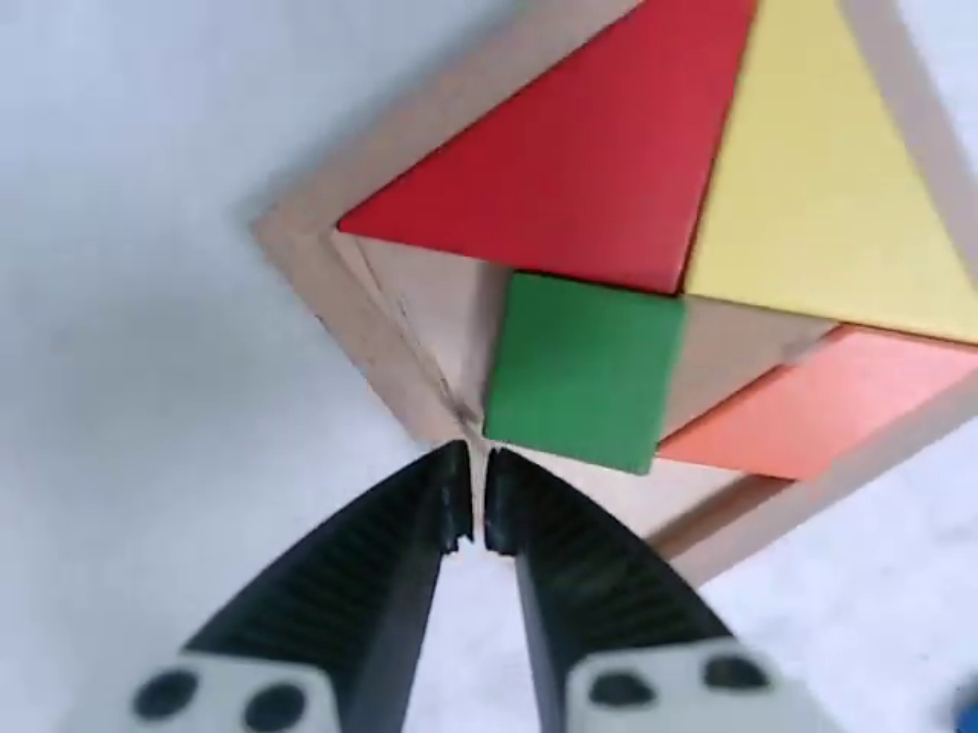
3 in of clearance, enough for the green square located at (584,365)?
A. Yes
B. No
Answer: A.
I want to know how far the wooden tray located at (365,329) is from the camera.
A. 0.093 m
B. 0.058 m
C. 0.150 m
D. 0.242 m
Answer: C.
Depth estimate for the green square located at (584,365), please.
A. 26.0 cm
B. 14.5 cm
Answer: B.
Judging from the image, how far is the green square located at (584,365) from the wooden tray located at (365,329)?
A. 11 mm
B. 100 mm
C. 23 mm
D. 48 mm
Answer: D.
